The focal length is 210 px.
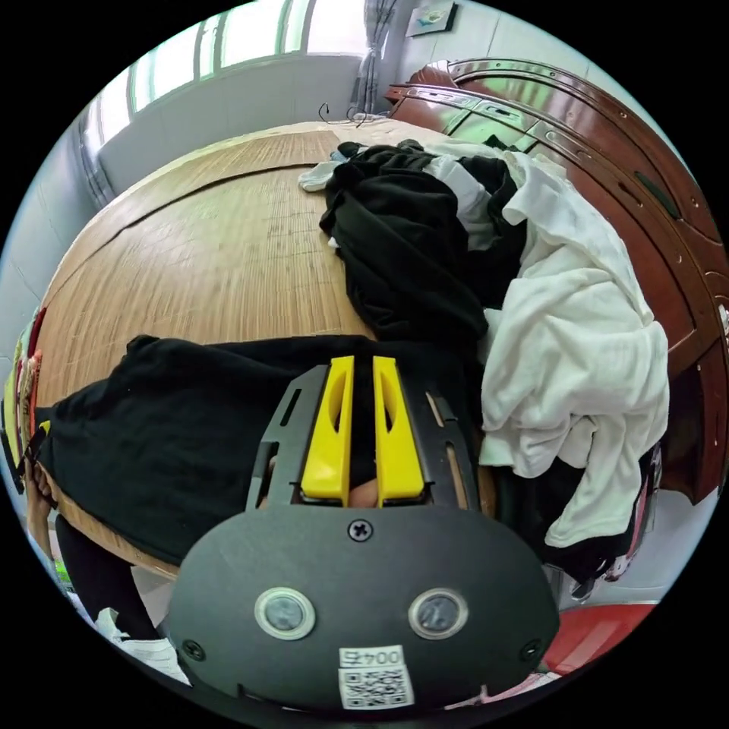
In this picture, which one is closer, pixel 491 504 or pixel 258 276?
pixel 491 504

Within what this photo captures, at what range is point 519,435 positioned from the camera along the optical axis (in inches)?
6.85

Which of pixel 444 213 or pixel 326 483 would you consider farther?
pixel 444 213

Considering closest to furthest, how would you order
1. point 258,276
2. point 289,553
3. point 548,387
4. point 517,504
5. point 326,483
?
1. point 289,553
2. point 326,483
3. point 548,387
4. point 517,504
5. point 258,276

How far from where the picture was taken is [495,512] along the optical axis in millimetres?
185

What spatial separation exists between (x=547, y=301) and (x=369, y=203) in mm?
210

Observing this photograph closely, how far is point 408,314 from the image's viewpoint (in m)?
0.212

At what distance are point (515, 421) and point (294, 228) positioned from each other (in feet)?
1.438

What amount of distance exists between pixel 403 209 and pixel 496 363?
0.590ft

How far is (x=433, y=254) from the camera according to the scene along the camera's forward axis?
19.0 centimetres

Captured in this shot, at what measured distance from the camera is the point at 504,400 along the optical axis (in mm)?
168

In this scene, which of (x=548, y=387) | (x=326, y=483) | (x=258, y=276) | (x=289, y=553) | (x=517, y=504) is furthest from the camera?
(x=258, y=276)

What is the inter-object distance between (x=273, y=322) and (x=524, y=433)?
310mm

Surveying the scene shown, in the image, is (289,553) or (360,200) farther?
(360,200)

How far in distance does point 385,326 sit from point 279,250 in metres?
0.231

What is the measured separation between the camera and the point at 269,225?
1.055ft

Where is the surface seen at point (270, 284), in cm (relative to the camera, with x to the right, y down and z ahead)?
(-13.7, -12.3, 27.4)

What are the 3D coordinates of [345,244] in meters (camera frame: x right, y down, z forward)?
(-0.026, -0.158, 0.242)

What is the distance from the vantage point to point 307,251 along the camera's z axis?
30.1 centimetres

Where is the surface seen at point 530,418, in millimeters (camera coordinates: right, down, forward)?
(148, 44, 154)

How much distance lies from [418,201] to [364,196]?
0.071 metres

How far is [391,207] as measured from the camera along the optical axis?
19.0 centimetres

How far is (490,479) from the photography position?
0.661ft
